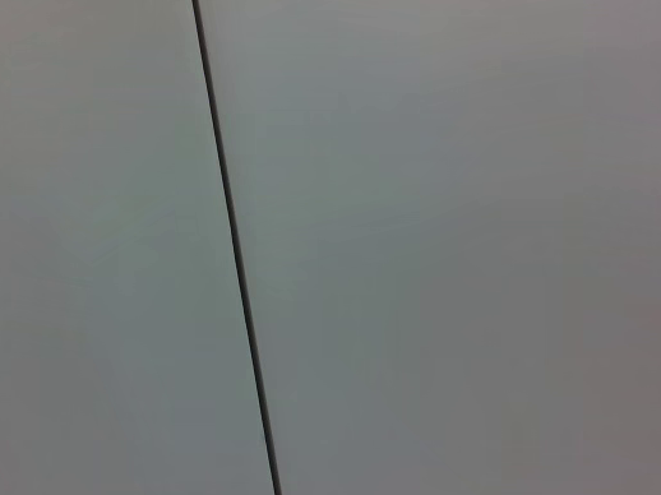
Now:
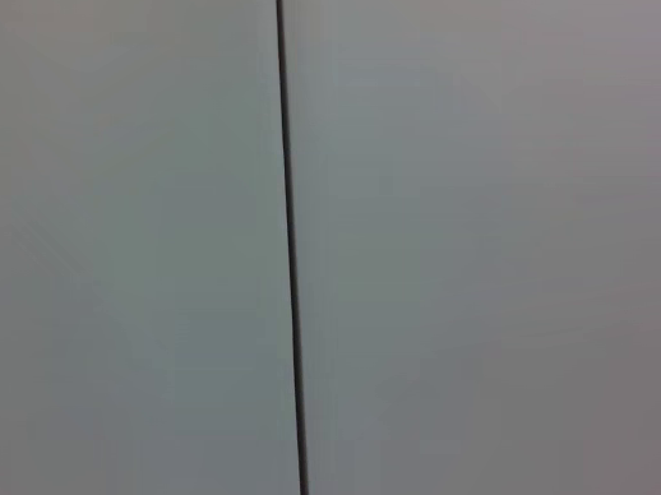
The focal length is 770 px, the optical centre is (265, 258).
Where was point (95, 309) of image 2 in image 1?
[60, 233]
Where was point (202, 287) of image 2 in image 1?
[150, 206]
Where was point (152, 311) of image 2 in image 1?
[110, 230]
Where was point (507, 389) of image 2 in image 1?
[412, 260]
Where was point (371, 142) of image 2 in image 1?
[280, 66]
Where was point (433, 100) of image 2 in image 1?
[328, 23]
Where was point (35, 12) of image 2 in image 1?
out of view
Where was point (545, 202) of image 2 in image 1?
[429, 101]
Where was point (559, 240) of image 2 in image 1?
[444, 132]
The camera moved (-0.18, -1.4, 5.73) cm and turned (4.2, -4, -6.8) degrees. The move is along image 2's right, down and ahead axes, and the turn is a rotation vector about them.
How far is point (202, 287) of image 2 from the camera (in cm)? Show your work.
Match in image 1: (150, 206)
Lens distortion: small
Without the rotation = (150, 206) rotated by (-4.2, 4, 6.8) degrees = (208, 253)
Parallax in y = 253 − 287 = -34 px
Pixels from centre = 253 − 258 = -5 px
Depth = (focal length × move down − pixels from centre × move ahead) ÷ parallax = (770 × (-1.4) − (-5) × 5.73) ÷ (-34) = (-1078 − (-28.65)) ÷ (-34) = -1049.35 ÷ (-34) = 30.9 cm
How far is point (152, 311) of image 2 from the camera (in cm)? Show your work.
Match in image 1: (110, 230)
Lens distortion: small
Without the rotation = (110, 230) rotated by (-4.2, 4, 6.8) degrees = (166, 272)
Parallax in y = 272 − 311 = -39 px
Pixels from centre = 272 − 258 = 14 px
Depth = (focal length × move down − pixels from centre × move ahead) ÷ parallax = (770 × (-1.4) − 14 × 5.73) ÷ (-39) = (-1078 − 80.22) ÷ (-39) = -1158.22 ÷ (-39) = 29.7 cm
